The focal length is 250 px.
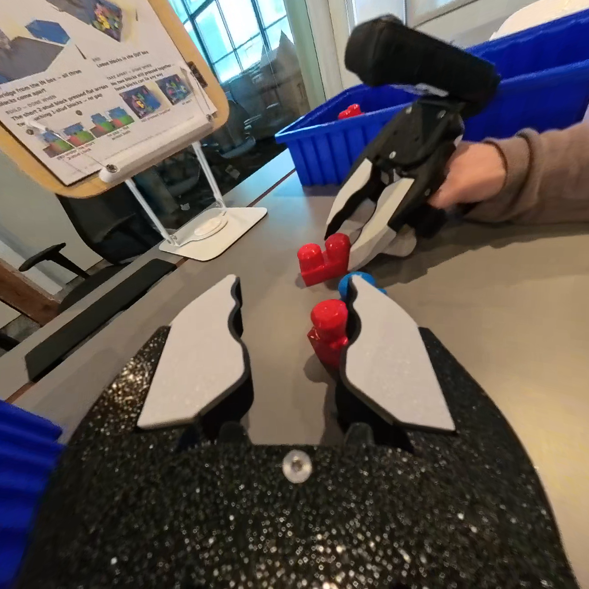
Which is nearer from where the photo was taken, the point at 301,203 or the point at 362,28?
the point at 362,28

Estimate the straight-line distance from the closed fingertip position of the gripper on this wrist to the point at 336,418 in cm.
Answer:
10.5

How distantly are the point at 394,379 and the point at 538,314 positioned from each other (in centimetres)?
18.1

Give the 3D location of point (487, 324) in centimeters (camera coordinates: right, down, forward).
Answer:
(14.5, 2.2, 18.5)

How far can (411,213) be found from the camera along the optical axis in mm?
223

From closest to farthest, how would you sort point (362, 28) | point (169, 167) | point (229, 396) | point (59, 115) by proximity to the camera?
point (229, 396) < point (362, 28) < point (59, 115) < point (169, 167)

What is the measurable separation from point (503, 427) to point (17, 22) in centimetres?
58.2

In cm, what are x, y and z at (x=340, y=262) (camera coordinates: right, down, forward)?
(4.9, -3.4, 26.2)

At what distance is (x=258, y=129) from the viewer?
139.60 inches

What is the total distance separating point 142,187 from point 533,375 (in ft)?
13.816

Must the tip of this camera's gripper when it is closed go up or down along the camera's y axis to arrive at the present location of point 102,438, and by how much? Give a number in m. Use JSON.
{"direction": "down", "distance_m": 0.042}

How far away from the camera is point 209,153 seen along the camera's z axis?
3273 mm

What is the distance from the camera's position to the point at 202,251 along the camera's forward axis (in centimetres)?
44.5

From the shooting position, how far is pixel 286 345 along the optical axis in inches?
9.26

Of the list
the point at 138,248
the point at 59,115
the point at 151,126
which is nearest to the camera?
the point at 59,115

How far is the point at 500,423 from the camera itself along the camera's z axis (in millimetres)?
62

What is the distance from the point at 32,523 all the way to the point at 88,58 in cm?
51.6

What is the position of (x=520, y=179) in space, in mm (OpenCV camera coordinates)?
(190, -97, 208)

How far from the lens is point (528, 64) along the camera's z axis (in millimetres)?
377

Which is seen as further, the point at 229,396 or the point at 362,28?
the point at 362,28

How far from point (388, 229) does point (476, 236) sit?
0.369 ft

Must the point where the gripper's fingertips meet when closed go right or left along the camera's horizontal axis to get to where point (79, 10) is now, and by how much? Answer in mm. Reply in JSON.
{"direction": "left", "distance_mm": 291}

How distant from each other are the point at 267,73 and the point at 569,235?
4671 millimetres

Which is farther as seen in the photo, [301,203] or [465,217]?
[301,203]

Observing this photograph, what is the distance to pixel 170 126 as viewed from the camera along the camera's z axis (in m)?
0.407

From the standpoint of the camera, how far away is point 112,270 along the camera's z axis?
57.65 inches

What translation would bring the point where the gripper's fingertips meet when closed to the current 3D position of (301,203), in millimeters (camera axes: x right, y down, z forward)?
(13, -159, 315)
